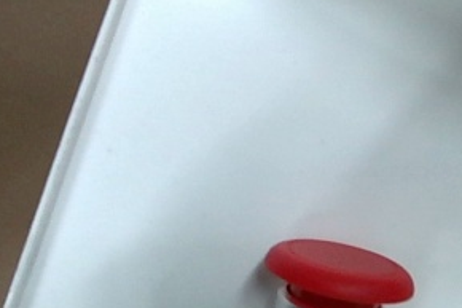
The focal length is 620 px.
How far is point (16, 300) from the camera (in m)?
0.160
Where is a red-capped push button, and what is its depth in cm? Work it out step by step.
Pixel: (343, 281)
Opposite edges: (266, 263), (407, 298)
Span in pixels = √((407 - 266)² + (298 - 263)²) = 145 px
True span ≈ 3.6 cm
Depth = focal length × true span / span in pixels = 620 × 3.6 / 145 = 15.4 cm
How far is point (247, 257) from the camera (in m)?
0.171
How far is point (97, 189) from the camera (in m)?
0.162
